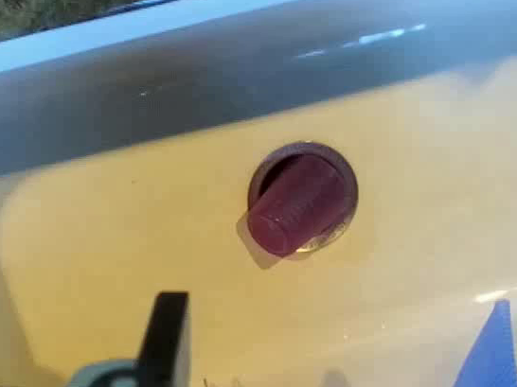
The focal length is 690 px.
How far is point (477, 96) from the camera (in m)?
0.685
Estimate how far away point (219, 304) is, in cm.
71.2
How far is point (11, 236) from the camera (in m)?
0.653
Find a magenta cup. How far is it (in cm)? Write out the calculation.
Position in the image: (303, 203)
Endpoints: (259, 244), (335, 168)
Size in the image = sqrt((335 - 259)^2 + (244 - 168)^2) = 107 px
Actual size ≈ 10.5 cm
Depth = focal length * actual size / size in the image = 690 * 10.5 / 107 = 67.7 cm
